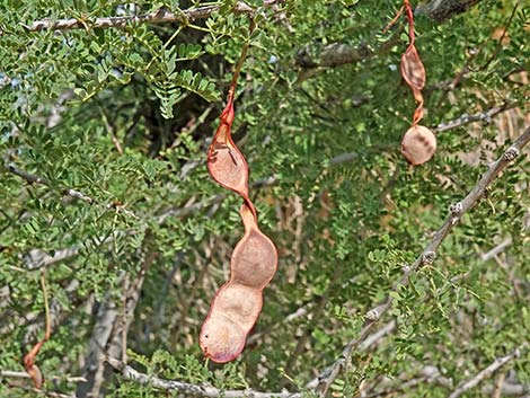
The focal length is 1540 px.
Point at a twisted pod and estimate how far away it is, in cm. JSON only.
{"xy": [246, 254], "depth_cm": 55.9}
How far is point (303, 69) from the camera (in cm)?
74.1
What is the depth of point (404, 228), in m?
0.815
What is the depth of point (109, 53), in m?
0.580
